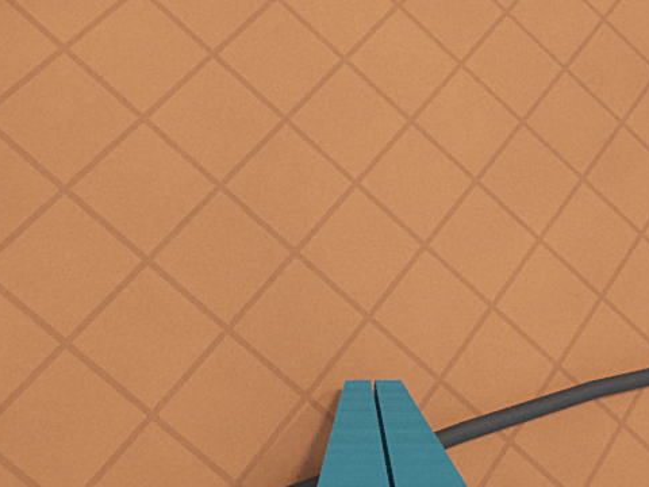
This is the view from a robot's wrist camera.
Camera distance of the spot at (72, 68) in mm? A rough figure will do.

101 mm

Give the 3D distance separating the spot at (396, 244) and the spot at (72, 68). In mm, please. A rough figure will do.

77 mm

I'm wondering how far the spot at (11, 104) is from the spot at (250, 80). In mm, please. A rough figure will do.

47 mm

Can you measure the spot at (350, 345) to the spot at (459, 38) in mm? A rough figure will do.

79 mm

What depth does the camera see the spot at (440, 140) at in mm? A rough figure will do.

116 mm

